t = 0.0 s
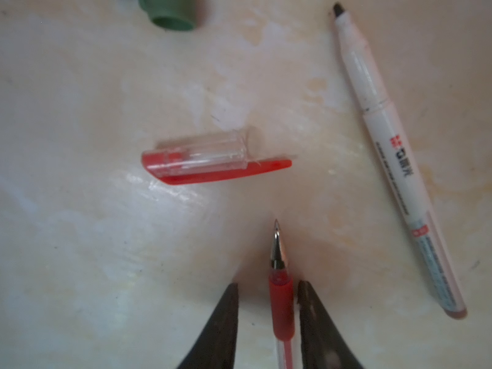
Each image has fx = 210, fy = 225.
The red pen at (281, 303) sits 8.9 centimetres from the camera.
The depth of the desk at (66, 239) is 9.6 centimetres.
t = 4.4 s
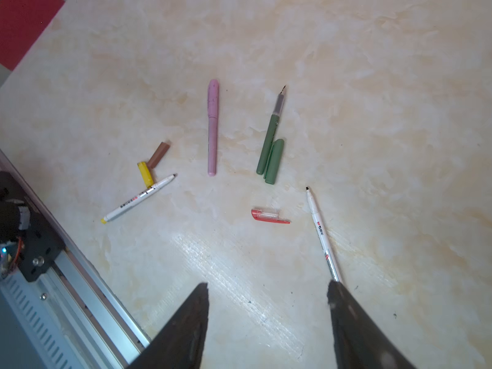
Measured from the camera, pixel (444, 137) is 22.1 centimetres away.
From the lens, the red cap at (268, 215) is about 26.9 centimetres away.
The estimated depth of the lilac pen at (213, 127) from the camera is 30.5 centimetres.
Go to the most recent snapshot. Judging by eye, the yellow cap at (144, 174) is 32.5 centimetres from the camera.
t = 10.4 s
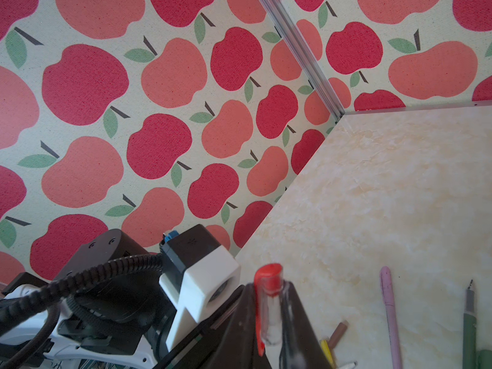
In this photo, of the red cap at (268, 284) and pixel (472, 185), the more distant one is pixel (472, 185).
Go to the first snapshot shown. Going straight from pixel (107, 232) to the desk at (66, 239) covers 1.7 centimetres.
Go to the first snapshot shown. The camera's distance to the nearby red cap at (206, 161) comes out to 7.7 centimetres.
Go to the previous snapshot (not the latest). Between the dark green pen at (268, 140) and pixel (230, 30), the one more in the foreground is the dark green pen at (268, 140).
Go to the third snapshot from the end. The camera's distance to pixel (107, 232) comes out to 9.4 centimetres.
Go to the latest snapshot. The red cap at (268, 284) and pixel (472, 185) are 44.7 centimetres apart.
